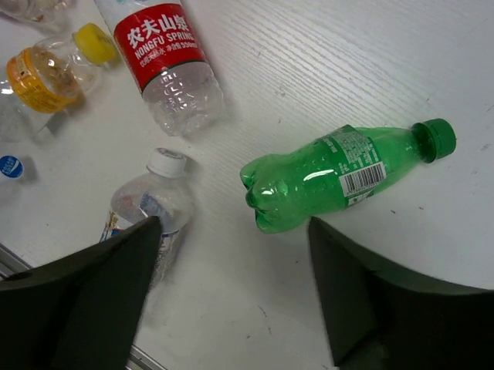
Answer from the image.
Question: Should the TCP slide left or right to align with the green bottle at x=340, y=176?
Answer: right

Question: how much further forward from fingertips to the green bottle at x=340, y=176
[m]
Answer: 0.057

